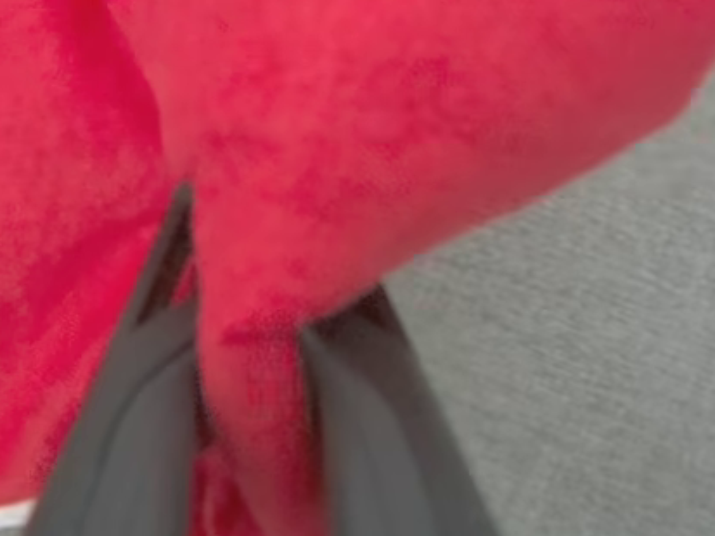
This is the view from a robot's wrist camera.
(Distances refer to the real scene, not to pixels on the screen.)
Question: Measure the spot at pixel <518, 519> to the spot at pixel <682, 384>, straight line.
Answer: 2.0 in.

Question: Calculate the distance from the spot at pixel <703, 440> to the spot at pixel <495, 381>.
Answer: 2.0 in.

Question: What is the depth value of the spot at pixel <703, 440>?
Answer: 8.7 in.

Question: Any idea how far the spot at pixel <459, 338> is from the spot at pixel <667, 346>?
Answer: 2.0 in.

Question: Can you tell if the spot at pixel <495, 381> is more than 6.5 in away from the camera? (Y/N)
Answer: Y.

